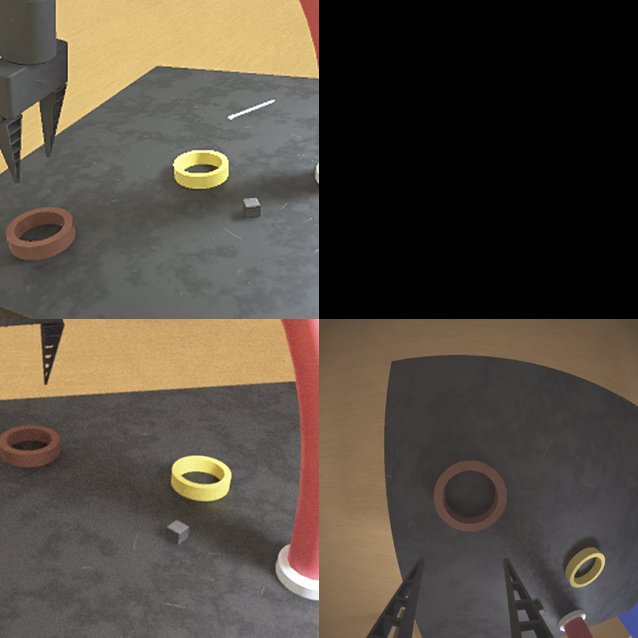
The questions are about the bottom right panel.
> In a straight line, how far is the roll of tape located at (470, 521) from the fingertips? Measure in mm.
115 millimeters
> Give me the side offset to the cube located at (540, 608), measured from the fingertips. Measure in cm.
Right by 16 centimeters
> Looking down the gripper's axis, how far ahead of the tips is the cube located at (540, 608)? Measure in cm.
6 centimeters
